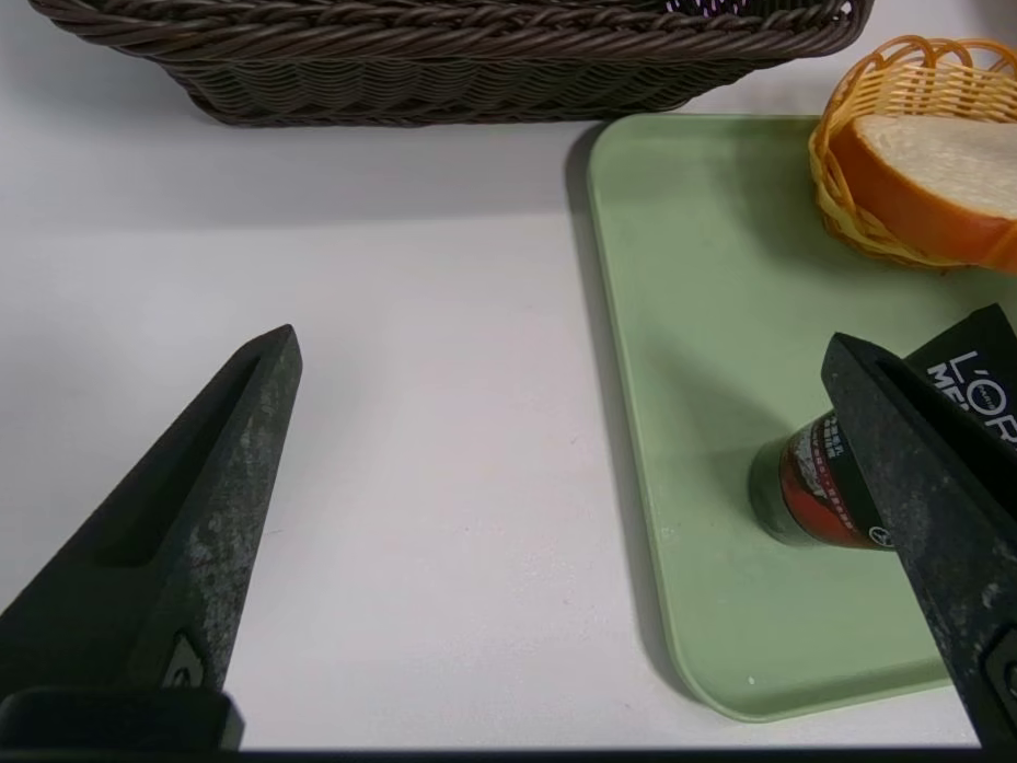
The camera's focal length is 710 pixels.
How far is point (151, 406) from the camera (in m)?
0.272
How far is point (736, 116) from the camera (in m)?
0.351
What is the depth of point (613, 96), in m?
0.317
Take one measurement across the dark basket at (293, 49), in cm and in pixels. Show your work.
Actual size ≈ 24.8 cm
Opposite edges: (118, 50), (839, 50)
Size in pixels = 839 - 118 = 721 px
